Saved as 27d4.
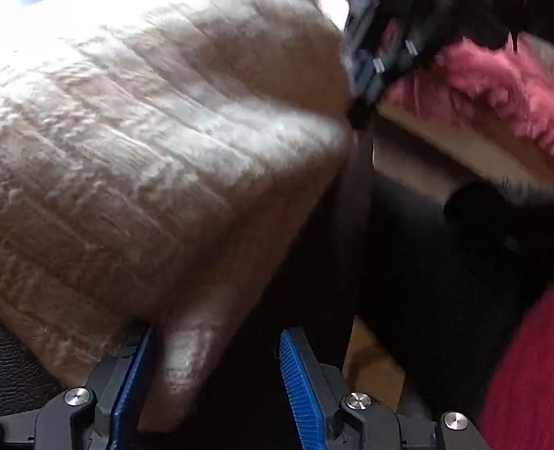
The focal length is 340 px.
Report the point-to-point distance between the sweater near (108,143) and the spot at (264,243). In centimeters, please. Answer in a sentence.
A string stretched from the sweater near (108,143) to the spot at (264,243) would measure 6.8 centimeters.

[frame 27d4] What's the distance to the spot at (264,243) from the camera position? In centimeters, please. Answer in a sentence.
The estimated depth of the spot at (264,243) from the camera is 13.2 centimeters.

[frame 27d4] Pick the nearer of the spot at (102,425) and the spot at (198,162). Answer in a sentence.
Of the spot at (102,425) and the spot at (198,162), the lower depth value goes to the spot at (102,425).

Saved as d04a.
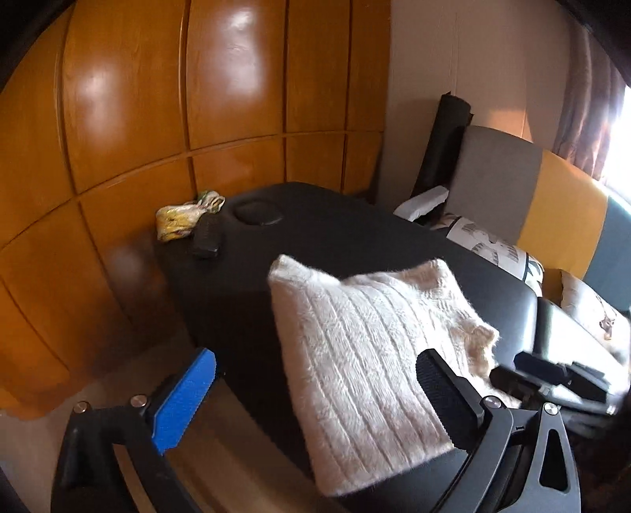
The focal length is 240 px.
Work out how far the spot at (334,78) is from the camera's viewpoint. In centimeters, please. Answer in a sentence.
The camera sees the spot at (334,78) at a depth of 77.5 centimeters.

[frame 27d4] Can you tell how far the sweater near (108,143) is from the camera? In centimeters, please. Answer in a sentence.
The distance from the camera to the sweater near (108,143) is 9.4 centimeters.

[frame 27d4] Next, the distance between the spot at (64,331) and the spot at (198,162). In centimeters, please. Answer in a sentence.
Measured point to point, the spot at (64,331) and the spot at (198,162) are 7.1 centimeters apart.

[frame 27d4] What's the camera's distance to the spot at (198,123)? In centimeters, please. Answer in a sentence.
From the lens, the spot at (198,123) is about 11.7 centimeters away.

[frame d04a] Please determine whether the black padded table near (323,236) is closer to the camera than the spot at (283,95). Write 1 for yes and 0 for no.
1

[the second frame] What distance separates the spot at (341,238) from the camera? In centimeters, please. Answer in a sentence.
The distance between the lens and the spot at (341,238) is 47.4 centimeters.

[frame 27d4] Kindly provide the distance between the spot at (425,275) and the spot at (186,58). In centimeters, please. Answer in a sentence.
The Euclidean distance from the spot at (425,275) to the spot at (186,58) measures 24.7 centimeters.

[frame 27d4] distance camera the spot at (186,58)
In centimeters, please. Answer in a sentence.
Measured from the camera, the spot at (186,58) is 12.3 centimeters away.

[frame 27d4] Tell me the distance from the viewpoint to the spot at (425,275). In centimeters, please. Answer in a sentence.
The distance from the camera to the spot at (425,275) comes out to 27.4 centimeters.

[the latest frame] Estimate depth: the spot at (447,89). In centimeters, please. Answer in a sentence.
The distance between the lens and the spot at (447,89) is 81.2 centimeters.

